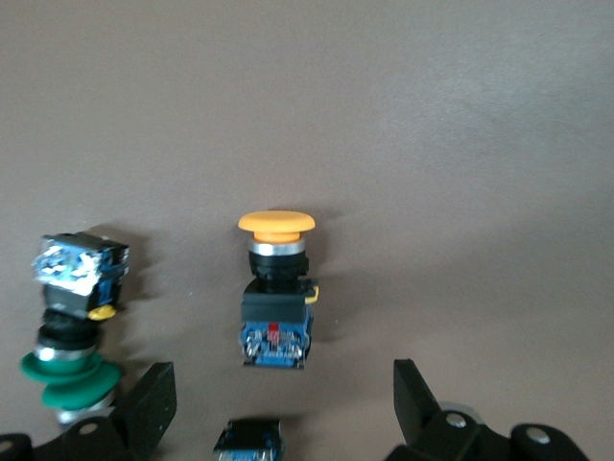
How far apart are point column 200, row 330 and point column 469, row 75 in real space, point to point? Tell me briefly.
Around 207 millimeters.
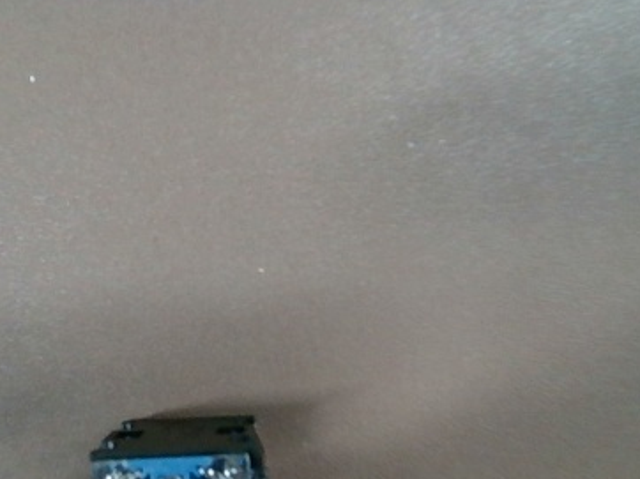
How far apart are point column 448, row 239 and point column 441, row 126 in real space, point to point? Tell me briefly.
Around 25 millimeters.
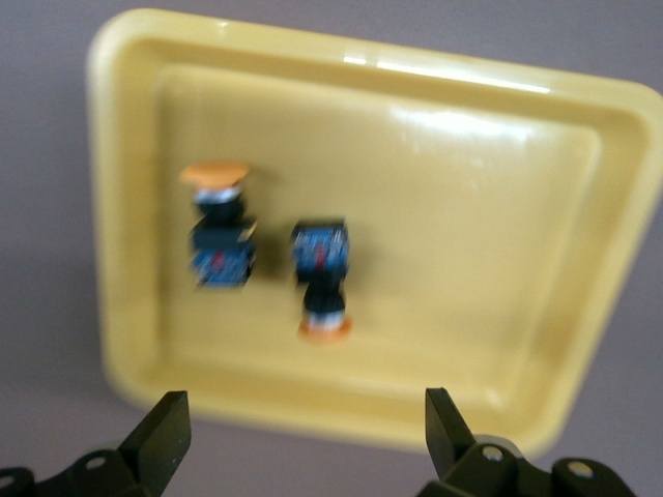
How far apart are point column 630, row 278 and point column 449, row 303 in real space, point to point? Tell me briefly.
Around 125 millimeters.
